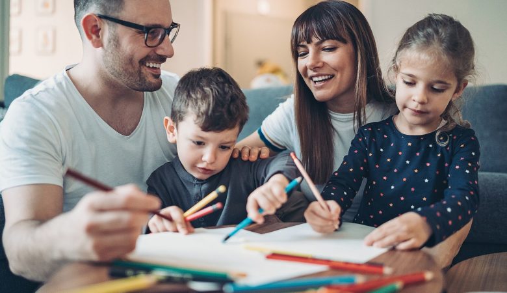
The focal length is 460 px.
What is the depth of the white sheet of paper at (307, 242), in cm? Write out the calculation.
Opposite edges: (260, 235), (389, 249)
True size parallel to the image plane ≈ 25.2 cm
Size in the image = √((389 - 260)² + (249 - 235)²) = 130 px
Depth = focal length · true size / size in the image = 460 · 25.2 / 130 = 89.2 cm
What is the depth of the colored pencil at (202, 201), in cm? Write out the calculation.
Opposite edges: (184, 216), (225, 186)
True size parallel to the image plane ≈ 10.5 cm
Size in the image = √((225 - 184)² + (216 - 186)²) = 51 px
Depth = focal length · true size / size in the image = 460 · 10.5 / 51 = 94.7 cm
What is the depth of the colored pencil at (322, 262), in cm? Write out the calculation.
Opposite edges: (265, 257), (392, 270)
True size parallel to the image plane ≈ 19.9 cm
Size in the image = √((392 - 265)² + (270 - 257)²) = 128 px
Depth = focal length · true size / size in the image = 460 · 19.9 / 128 = 71.5 cm
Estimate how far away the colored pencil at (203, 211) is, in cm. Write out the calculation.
Opposite edges: (185, 220), (222, 204)
True size parallel to the image plane ≈ 8.3 cm
Size in the image = √((222 - 185)² + (220 - 204)²) = 40 px
Depth = focal length · true size / size in the image = 460 · 8.3 / 40 = 95.5 cm
